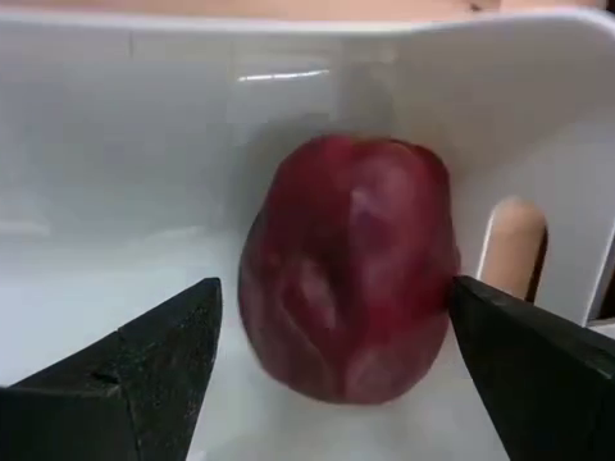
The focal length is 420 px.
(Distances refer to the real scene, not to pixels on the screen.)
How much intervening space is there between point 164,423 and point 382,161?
77 millimetres

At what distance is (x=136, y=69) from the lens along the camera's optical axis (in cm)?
12.5

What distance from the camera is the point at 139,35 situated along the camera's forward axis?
119mm

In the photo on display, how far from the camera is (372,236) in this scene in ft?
0.344

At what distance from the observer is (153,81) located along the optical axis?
0.127 metres

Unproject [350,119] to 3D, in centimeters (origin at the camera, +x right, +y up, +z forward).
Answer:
(1.4, 3.7, 14.0)

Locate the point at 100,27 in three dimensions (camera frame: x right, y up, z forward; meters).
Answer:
(-0.059, 0.058, 0.117)

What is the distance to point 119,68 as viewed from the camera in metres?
0.122

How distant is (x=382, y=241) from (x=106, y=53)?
95 mm

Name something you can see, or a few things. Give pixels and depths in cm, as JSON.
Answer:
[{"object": "dark-red fruit", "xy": [346, 288], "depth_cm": 10.6}]

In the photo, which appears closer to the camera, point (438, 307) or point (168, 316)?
point (168, 316)

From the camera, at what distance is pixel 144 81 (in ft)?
0.411

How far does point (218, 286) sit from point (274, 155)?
5.9cm

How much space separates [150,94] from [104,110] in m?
0.015

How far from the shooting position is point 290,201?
116 mm

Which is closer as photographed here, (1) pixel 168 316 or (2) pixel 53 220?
(1) pixel 168 316

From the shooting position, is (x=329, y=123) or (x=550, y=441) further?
(x=329, y=123)

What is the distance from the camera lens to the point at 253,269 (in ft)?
0.406
